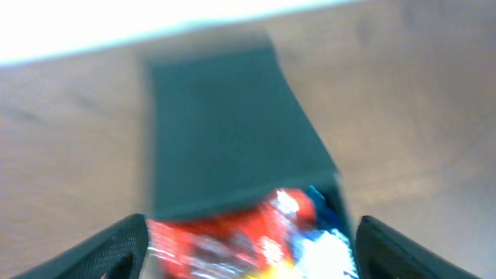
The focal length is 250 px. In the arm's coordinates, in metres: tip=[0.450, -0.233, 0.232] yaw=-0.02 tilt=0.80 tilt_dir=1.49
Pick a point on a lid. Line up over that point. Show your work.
Lid: at (240, 148)
Spot straight below the gripper: (236, 228)
Gap right in the image ≈ 0.002 m
Gap up in the image ≈ 0.094 m
Image right, in the arm's axes = (cos(yaw), sin(yaw)) = (cos(-0.02), sin(-0.02)) = (1.000, -0.020)
Image up, in the arm's axes = (-sin(yaw), cos(yaw)) = (0.020, 1.000)
Move = gap right × image right + gap up × image up = 0.002 × (1.000, -0.020) + 0.094 × (0.020, 1.000) = (0.004, 0.094) m
Target = tip + move = (0.450, -0.233) + (0.004, 0.094) = (0.454, -0.139) m
Distance to move = √(0.004² + 0.094²) = 0.094 m
Already lined up (within 0.02 m)? 0.094 ≥ 0.02, so no
